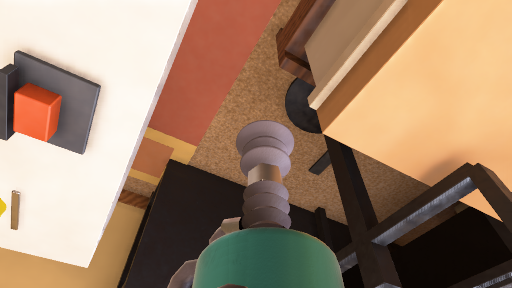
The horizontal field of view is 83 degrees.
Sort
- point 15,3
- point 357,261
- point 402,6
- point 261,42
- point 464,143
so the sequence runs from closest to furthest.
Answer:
point 15,3, point 402,6, point 464,143, point 357,261, point 261,42

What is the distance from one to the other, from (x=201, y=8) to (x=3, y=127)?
0.785 m

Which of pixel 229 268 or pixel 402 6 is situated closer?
pixel 229 268

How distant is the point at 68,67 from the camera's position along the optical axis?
49.2cm

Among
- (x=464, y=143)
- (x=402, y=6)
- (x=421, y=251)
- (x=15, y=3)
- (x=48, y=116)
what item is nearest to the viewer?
(x=15, y=3)

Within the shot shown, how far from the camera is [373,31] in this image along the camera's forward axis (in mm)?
575

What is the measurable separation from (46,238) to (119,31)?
2.306 feet

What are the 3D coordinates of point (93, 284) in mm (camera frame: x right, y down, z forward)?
(-756, 654, 1353)

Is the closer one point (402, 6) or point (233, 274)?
point (233, 274)

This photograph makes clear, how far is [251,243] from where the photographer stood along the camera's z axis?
0.221 ft

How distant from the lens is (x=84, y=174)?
2.166ft

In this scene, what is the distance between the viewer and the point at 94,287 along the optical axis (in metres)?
1.347

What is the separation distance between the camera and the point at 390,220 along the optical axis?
713mm

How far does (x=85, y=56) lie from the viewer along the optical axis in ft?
1.571

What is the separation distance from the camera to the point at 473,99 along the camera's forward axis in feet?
1.866

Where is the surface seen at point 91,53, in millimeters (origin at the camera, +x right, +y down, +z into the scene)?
(-269, -148, 475)

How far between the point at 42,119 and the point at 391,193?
1755 millimetres

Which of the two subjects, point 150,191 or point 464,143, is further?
point 150,191

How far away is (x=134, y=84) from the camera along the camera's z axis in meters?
0.511

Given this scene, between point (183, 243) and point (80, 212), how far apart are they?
0.603 meters

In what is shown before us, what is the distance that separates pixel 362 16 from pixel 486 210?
0.621 metres

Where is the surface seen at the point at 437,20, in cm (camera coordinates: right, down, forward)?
(29.6, -20.1, 47.4)

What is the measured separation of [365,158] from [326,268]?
1.608 metres
